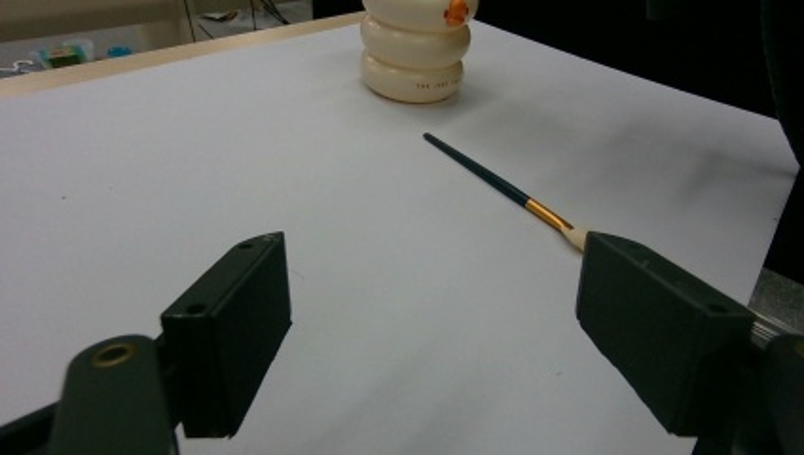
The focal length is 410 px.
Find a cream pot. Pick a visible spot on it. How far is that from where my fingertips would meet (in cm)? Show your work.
Where the fingertips would meet: pixel (439, 251), depth ≈ 11.2 cm
Cream pot: pixel (414, 52), depth ≈ 34.4 cm
Ahead = object depth − fingertip depth = 34.4 − 11.2 = 23.2 cm
Right of the fingertips ≈ 0.2 cm
Down from the fingertips ≈ -15.3 cm
Distance = √(ahead² + right² + down²) = √(23.2² + 0.2² + (-15.3)²) = 27.8 cm
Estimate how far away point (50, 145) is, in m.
0.283
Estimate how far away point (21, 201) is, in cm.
23.9
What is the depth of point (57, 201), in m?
0.243
